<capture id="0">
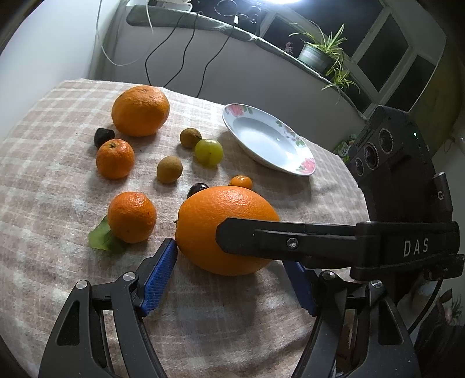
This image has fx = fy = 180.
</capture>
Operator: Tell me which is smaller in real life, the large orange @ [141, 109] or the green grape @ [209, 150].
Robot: The green grape
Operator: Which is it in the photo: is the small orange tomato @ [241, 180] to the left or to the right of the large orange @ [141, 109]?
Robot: Right
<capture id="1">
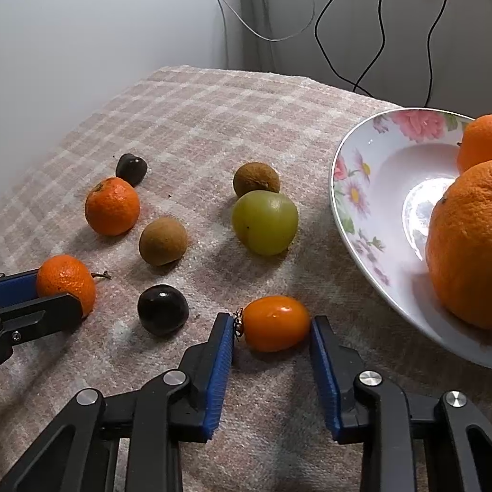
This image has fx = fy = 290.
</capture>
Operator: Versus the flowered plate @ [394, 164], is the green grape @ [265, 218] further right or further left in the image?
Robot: Left
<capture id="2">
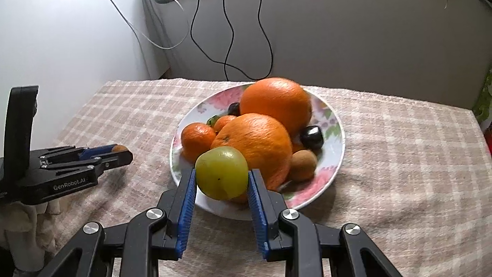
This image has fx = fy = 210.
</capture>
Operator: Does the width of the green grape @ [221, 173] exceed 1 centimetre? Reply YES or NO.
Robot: YES
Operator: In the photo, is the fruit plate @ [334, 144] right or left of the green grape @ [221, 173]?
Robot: Right
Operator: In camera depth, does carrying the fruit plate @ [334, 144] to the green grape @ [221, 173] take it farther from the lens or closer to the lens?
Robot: Closer
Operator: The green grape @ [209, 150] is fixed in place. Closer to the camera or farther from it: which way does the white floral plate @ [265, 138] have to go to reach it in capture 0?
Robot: Closer
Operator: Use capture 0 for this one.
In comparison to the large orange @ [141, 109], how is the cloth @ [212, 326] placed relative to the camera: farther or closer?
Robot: Closer
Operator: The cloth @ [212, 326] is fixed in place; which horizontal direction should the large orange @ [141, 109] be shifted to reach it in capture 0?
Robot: Right
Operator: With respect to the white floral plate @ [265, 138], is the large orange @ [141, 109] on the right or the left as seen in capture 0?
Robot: Left
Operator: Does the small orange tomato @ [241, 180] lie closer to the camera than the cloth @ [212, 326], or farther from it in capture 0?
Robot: Farther
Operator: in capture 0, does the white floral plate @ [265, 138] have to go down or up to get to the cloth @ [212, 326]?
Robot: Down
